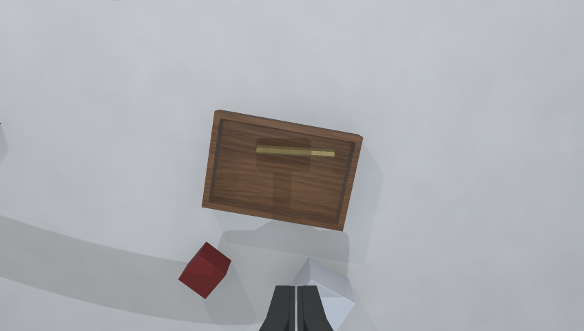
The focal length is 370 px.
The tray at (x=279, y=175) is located 200 millimetres from the end effector's fingertips.
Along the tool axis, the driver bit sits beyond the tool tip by 193 millimetres.
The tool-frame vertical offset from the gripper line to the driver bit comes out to 25 millimetres up.
